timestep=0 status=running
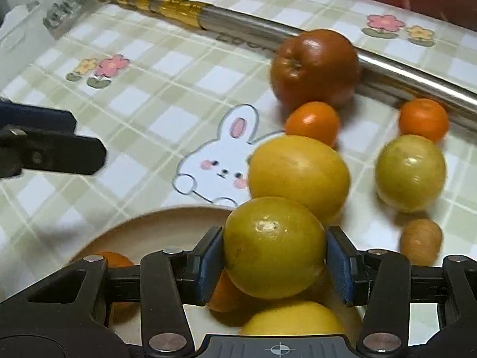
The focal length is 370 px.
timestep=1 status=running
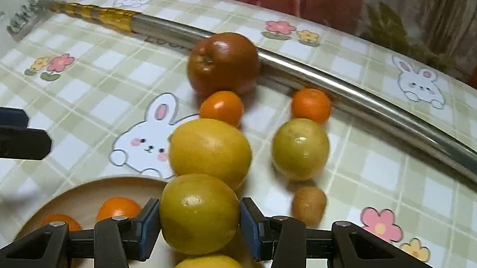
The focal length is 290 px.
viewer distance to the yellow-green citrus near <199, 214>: 126 mm
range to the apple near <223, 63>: 239 mm
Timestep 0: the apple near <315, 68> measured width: 66 mm
